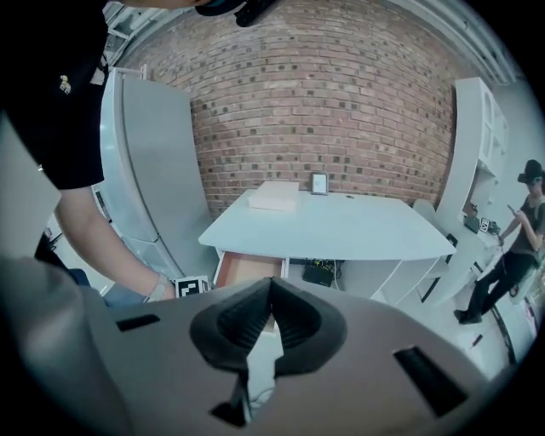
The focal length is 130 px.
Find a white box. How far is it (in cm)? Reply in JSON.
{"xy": [274, 199], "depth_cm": 62.4}
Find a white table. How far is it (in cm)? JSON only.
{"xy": [341, 230], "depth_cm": 48.8}
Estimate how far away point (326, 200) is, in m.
0.75
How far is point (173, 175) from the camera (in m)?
0.63
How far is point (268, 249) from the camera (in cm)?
42.0
